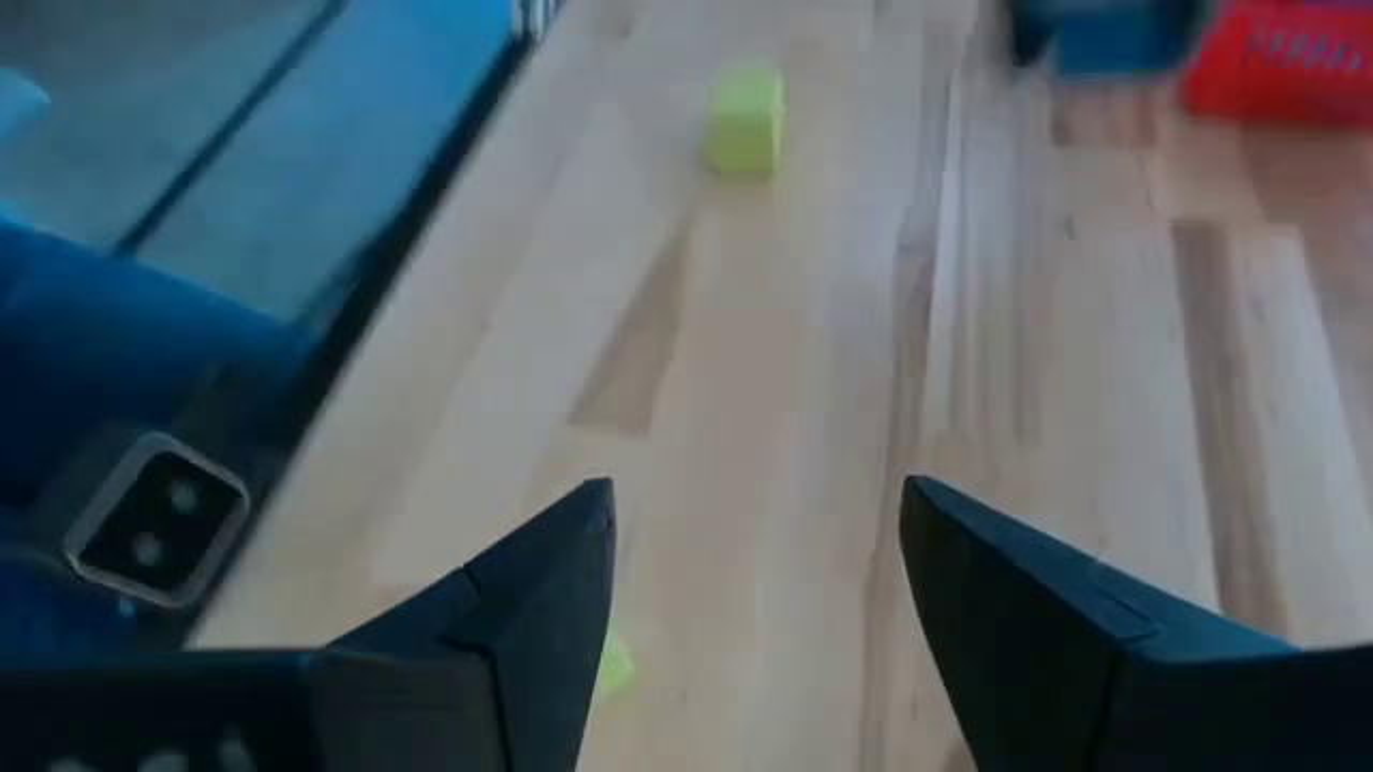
Side to side, the width of the green cube at (745,116) is about 3 cm.
At its longest, the green cube at (745,116) measures roughly 5 cm.
The green cube at (745,116) sits 29 cm from the camera.
